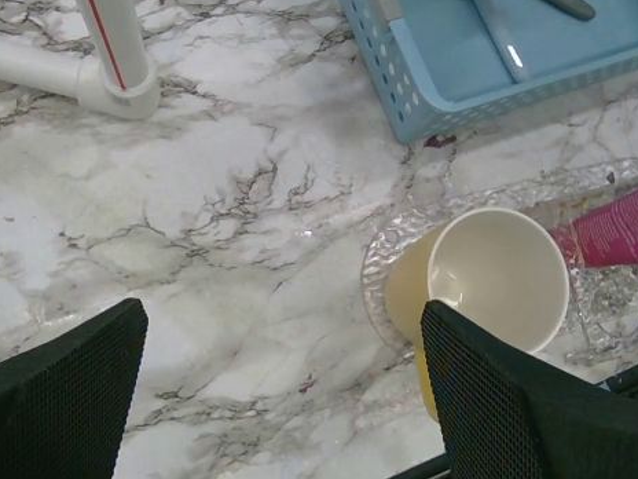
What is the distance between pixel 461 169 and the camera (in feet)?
1.34

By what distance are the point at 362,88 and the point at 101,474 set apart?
13.36 inches

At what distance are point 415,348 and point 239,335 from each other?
4.52 inches

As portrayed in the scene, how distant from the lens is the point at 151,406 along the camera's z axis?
1.089ft

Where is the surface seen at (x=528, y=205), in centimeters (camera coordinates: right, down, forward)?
(15.9, -2.5, 41.2)

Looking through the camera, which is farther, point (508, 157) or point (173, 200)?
point (508, 157)

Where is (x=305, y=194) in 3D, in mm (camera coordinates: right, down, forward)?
(-9, -31, 379)

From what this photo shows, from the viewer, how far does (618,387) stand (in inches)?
15.94

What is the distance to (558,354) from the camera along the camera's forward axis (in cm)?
39.7

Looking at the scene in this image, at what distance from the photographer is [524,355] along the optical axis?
104mm

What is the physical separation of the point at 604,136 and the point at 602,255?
0.17 meters

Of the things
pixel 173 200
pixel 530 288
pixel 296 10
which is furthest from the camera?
pixel 296 10

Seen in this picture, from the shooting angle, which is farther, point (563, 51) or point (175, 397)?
point (563, 51)

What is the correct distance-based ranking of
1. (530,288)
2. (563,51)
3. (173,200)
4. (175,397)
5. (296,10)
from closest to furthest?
1. (530,288)
2. (175,397)
3. (173,200)
4. (296,10)
5. (563,51)

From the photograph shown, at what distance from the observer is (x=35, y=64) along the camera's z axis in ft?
1.08

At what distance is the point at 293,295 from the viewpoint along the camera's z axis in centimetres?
36.4

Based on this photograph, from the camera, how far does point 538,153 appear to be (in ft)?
1.39

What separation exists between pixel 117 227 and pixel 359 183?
16.8cm

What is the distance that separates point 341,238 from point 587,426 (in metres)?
0.31

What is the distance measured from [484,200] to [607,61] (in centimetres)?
12.0

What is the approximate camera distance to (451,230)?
30.2cm

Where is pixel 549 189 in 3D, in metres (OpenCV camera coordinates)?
(0.178, -0.039, 0.419)
